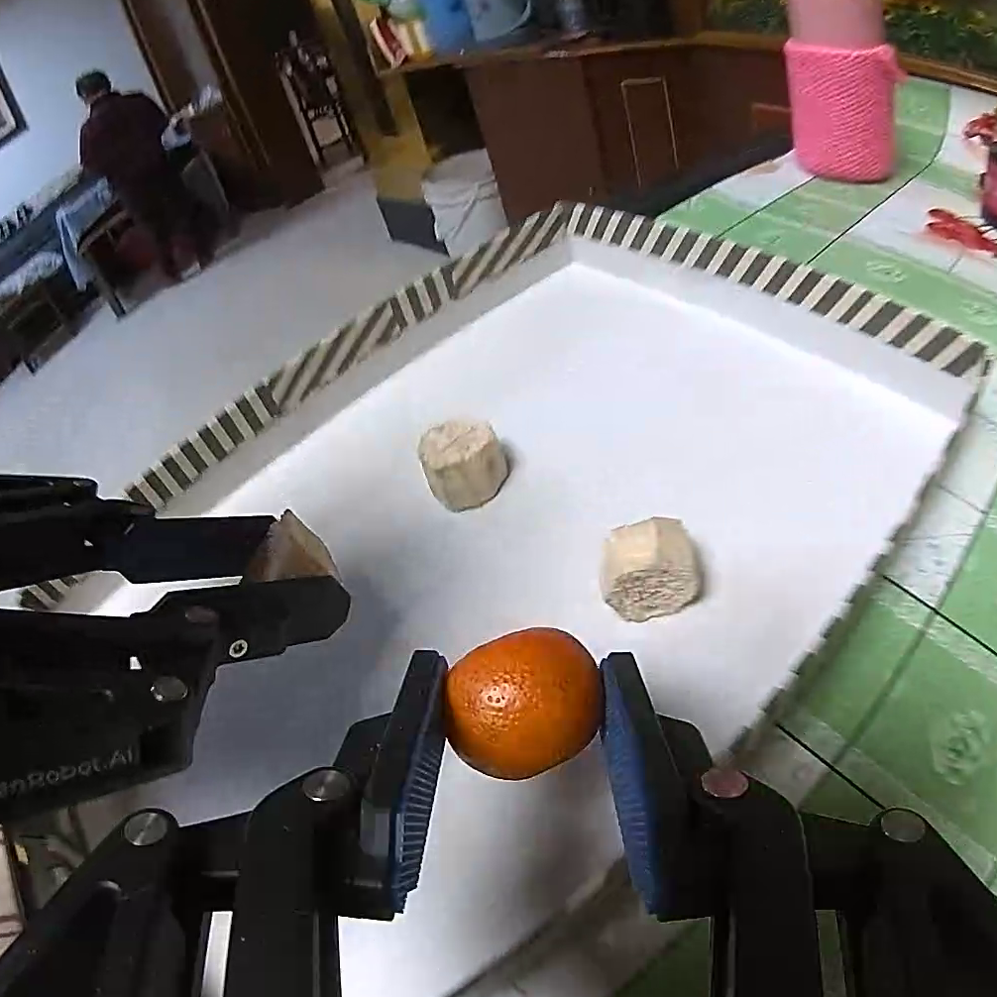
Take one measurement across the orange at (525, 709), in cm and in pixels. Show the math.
Real size ≈ 2.6 cm
Edges: (498, 638), (548, 769)
Apparent size = √((548 − 498)² + (769 − 638)²) = 140 px
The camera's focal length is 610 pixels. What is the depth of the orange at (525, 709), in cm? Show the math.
Distance from the camera = focal length × real size / apparent size = 610 × 2.6 / 140 = 11.3 cm
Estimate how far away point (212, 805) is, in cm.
15.9
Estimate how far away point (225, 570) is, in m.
0.168
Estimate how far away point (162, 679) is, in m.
0.098
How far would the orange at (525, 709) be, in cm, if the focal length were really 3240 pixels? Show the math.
Distance from the camera = focal length × real size / apparent size = 3240 × 2.6 / 140 = 60.2 cm
